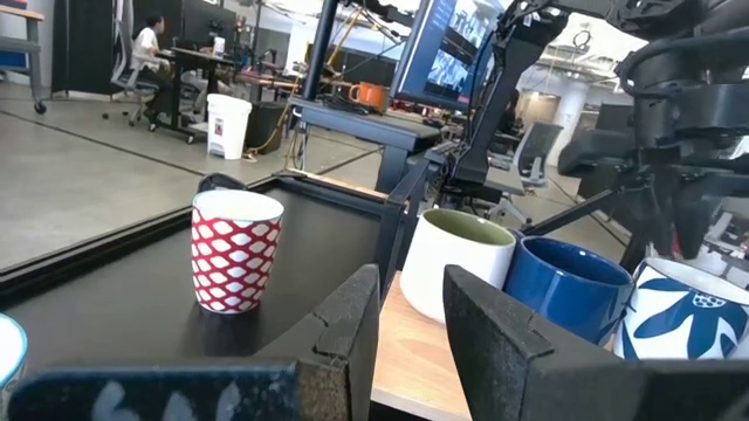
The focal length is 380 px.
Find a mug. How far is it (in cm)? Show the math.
Position in the image: (565, 281)
Edge pixels: (515, 258), (622, 312)
Apparent size = sqrt((622 - 515)^2 + (312 - 258)^2) = 120 px
Physical size ≈ 10.4 cm
Distance from the camera = focal length * physical size / apparent size = 380 * 10.4 / 120 = 32.9 cm
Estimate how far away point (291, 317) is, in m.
0.406
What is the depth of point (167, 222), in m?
0.522
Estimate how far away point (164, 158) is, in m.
3.402
